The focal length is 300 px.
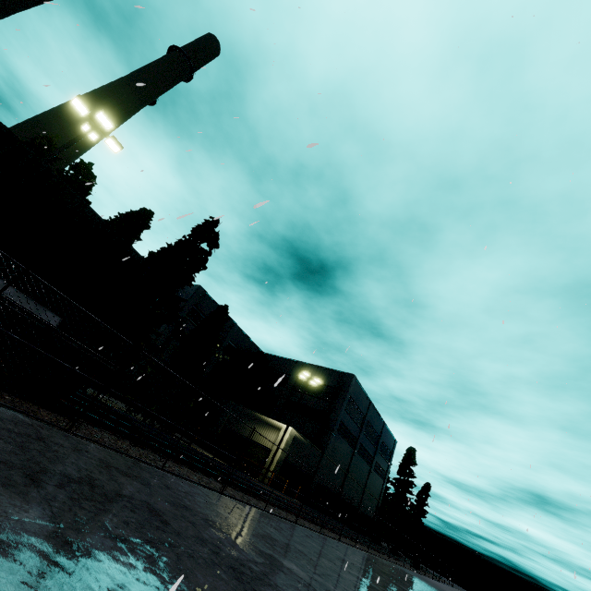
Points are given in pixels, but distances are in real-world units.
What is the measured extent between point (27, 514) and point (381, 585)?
34.4 feet

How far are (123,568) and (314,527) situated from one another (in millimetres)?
15239

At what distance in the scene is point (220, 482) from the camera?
420 inches

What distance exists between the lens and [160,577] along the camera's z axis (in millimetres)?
2594

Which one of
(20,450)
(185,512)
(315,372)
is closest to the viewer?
(20,450)

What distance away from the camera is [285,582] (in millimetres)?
4320

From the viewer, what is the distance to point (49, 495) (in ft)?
9.57

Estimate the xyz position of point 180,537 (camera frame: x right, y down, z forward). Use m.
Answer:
(-1.45, 3.06, 3.73)

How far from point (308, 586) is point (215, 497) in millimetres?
3848

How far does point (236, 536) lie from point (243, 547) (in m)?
0.50

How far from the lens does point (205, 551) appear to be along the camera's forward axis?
3744 mm

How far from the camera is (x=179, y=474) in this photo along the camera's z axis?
8.45 meters

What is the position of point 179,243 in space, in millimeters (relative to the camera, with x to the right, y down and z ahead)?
(-8144, -3666, 20766)

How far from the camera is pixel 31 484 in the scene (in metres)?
2.94

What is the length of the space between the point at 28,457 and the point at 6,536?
193 centimetres

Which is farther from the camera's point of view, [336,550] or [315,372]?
[315,372]

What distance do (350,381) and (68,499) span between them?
120ft

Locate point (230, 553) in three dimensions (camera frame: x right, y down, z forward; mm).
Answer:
(-923, 3661, 4191)

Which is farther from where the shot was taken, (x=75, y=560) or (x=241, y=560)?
(x=241, y=560)

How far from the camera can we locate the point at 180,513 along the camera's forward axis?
4.69 m

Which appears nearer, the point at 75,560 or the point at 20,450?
the point at 75,560

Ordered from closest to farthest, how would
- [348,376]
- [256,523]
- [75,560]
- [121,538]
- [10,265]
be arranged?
1. [75,560]
2. [121,538]
3. [10,265]
4. [256,523]
5. [348,376]

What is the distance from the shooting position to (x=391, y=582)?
35.5ft
